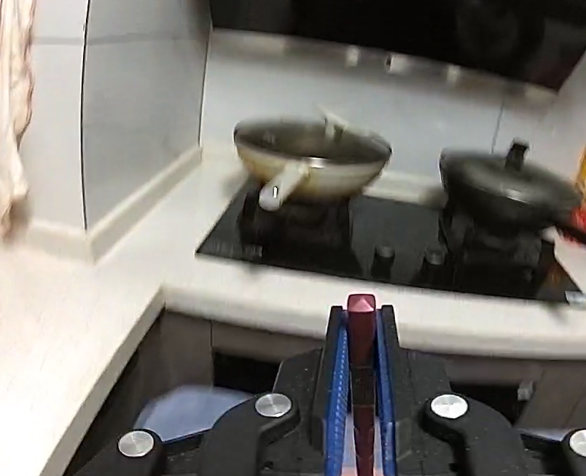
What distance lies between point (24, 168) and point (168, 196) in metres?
0.38

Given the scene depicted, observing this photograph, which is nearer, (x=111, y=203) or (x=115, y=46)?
(x=115, y=46)

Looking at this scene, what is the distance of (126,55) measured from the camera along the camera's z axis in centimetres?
69.1

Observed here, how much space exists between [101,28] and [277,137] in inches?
15.48

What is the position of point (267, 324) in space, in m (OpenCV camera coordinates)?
(-0.041, 0.135, 0.694)

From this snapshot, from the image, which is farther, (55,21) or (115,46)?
(115,46)

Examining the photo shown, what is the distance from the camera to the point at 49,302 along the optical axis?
59.8 centimetres

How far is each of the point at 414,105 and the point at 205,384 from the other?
826 millimetres

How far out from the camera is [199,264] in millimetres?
756

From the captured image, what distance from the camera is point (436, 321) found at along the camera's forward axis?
67.5 centimetres

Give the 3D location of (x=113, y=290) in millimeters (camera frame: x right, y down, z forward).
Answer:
(-280, 84, 655)

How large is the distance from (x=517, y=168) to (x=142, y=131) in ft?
2.46

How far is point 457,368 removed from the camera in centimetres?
70.1

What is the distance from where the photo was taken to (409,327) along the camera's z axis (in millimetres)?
664

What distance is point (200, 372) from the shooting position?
783 mm

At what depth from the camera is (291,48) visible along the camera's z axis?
1.02 meters

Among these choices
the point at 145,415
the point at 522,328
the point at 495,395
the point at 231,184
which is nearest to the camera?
the point at 145,415

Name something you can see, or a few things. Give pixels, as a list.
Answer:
- dark red chopstick (362, 458)
